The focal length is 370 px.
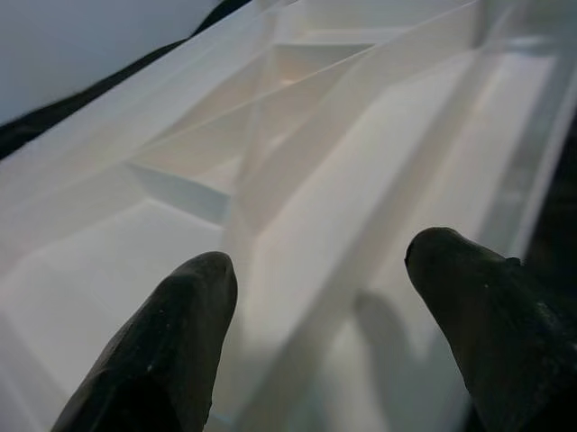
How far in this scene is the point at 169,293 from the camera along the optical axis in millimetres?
73

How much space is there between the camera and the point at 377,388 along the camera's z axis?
12.5 centimetres

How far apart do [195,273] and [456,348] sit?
0.061m

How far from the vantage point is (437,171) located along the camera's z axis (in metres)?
0.182

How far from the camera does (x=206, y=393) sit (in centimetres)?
7.8

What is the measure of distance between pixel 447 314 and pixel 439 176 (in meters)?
0.109

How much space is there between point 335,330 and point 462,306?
68mm

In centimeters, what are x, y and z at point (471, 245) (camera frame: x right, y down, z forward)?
(4.0, 0.6, 8.4)

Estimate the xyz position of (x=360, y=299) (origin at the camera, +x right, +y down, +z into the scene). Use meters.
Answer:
(0.026, 0.032, 0.145)

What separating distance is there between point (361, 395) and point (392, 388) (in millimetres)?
11

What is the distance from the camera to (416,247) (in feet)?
0.335

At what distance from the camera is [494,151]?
0.184 metres

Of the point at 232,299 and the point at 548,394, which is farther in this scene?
the point at 232,299

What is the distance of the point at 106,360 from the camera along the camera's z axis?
6.0 centimetres

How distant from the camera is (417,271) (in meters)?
0.101

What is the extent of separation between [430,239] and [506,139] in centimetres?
12.6

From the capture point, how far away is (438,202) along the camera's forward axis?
0.170 m

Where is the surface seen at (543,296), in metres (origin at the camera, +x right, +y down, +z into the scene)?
(0.043, 0.014, 0.064)

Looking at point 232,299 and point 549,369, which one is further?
point 232,299
